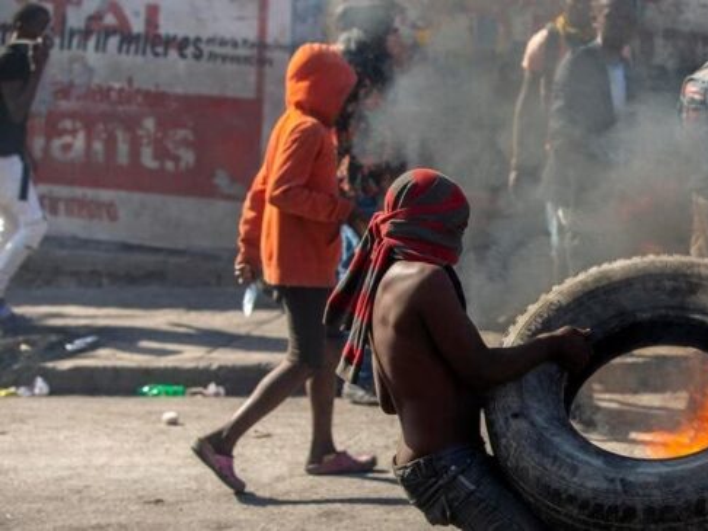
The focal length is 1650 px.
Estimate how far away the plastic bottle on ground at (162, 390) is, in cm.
955.5
